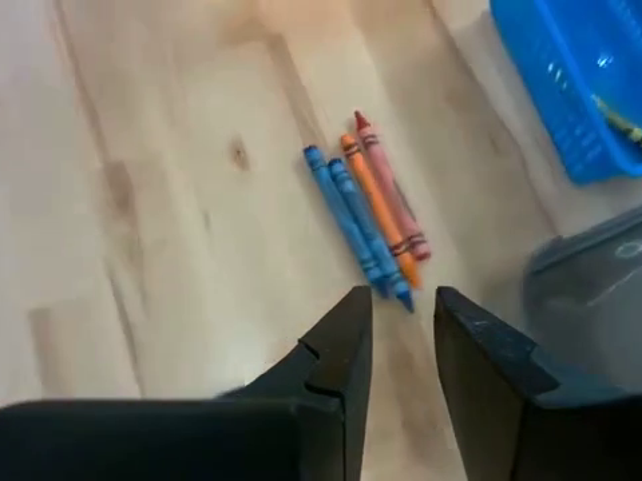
**Question:** What side-to-side motion aligns the claw with the blue crayon at 348,187 in cm? No need to be exact.
**Answer:** 2 left

**Question:** 30 centimeters forward along the gripper axis — would that still leave it short of the blue crayon at 348,187?
**Answer:** No.

**Question:** Going 5 centimeters along the direction the fingers point: short of the orange crayon at 397,245 still?
**Answer:** Yes.

**Question:** Can you confirm the jaws are lined up with the red crayon at 397,206 to within 2.1 centimeters?
**Answer:** Yes.

